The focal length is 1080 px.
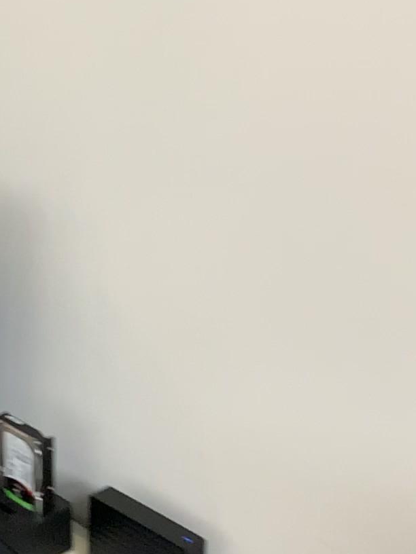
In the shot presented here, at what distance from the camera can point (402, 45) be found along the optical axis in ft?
3.39

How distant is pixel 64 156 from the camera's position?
56.6 inches

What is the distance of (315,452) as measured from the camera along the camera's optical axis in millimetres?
1220

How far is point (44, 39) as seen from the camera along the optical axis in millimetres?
1419

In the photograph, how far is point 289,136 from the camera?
1.15m

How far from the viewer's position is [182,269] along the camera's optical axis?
132 centimetres

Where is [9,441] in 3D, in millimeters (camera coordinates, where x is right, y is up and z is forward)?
(-280, -232, 1515)

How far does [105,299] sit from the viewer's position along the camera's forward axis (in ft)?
4.71

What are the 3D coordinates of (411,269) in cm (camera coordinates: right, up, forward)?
(20, 1, 108)

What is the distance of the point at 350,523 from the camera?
47.4 inches

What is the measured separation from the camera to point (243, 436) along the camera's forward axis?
4.26 ft
